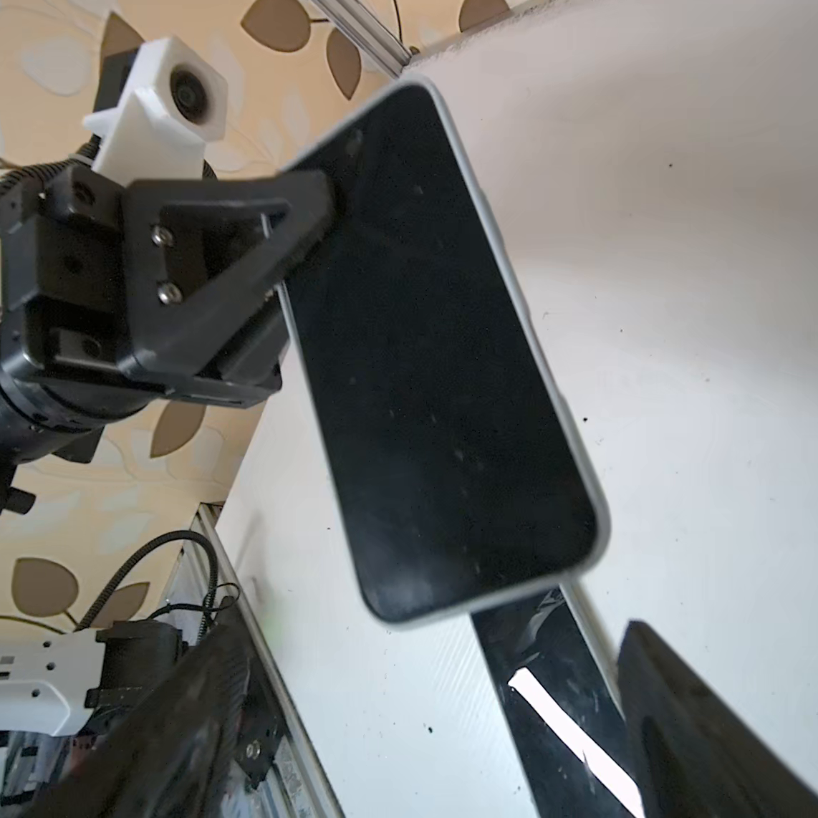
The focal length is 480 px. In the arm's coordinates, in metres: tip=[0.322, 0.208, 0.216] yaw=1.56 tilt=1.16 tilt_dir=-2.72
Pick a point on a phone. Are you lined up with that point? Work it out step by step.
Phone: at (462, 475)
Where the gripper would land if it went straight down: (732, 661)
Offset right in the picture ≈ -0.005 m
Offset up in the picture ≈ 0.040 m
Picture right, in the arm's axes = (cos(yaw), sin(yaw)) = (cos(1.56), sin(1.56)) = (0.011, 1.000)
Picture up, in the arm's axes = (-sin(yaw), cos(yaw)) = (-1.000, 0.011)
Move = offset right * picture right + offset up * picture up = -0.005 * (0.011, 1.000) + 0.040 * (-1.000, 0.011) = (-0.040, -0.005) m
New position = tip + move = (0.322, 0.208) + (-0.040, -0.005) = (0.282, 0.203) m
Distance to move = sqrt((-0.040)^2 + (-0.005)^2) = 0.040 m
Lined up (within 0.02 m)? 0.040 >= 0.02, so no
